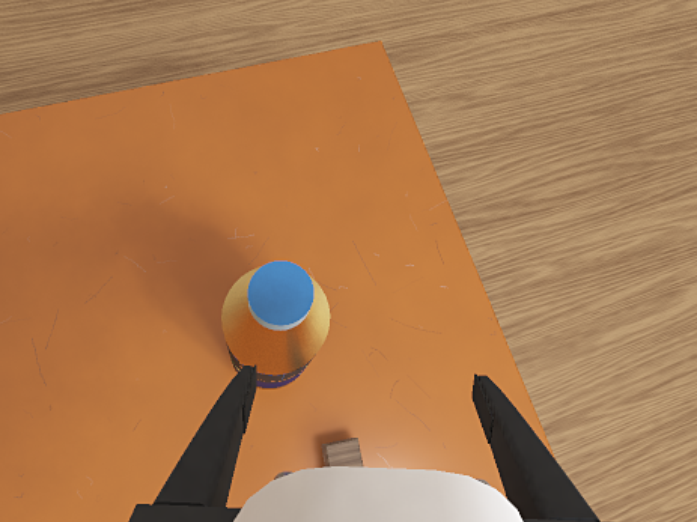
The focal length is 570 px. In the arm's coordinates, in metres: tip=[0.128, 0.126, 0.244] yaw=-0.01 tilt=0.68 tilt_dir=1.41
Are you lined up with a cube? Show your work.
Cube: pixel (342, 453)
Going straight down, the gripper lands at: (298, 414)
Error right in the picture ≈ 0.030 m
Error up in the picture ≈ -0.025 m
Picture right, in the arm's axes = (cos(yaw), sin(yaw)) = (cos(-0.01), sin(-0.01)) = (1.000, -0.010)
Picture up, in the arm's axes = (-sin(yaw), cos(yaw)) = (0.010, 1.000)
Move = error right × picture right + error up × picture up = 0.030 × (1.000, -0.010) + (-0.025) × (0.010, 1.000) = (0.030, -0.025) m
Goal = tip + move = (0.128, 0.126) + (0.030, -0.025) = (0.158, 0.101) m
Distance to move = √(0.030² + (-0.025)²) = 0.039 m
Lined up (within 0.02 m)? 0.039 ≥ 0.02, so no
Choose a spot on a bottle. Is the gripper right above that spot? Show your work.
Bottle: pixel (277, 310)
Going straight down, the gripper lands at: (298, 414)
Error right in the picture ≈ -0.024 m
Error up in the picture ≈ 0.037 m
Picture right, in the arm's axes = (cos(yaw), sin(yaw)) = (cos(-0.01), sin(-0.01)) = (1.000, -0.010)
Picture up, in the arm's axes = (-sin(yaw), cos(yaw)) = (0.010, 1.000)
Move = error right × picture right + error up × picture up = -0.024 × (1.000, -0.010) + 0.037 × (0.010, 1.000) = (-0.024, 0.037) m
Goal = tip + move = (0.128, 0.126) + (-0.024, 0.037) = (0.104, 0.163) m
Distance to move = √((-0.024)² + 0.037²) = 0.044 m
Lined up (within 0.02 m)? 0.044 ≥ 0.02, so no
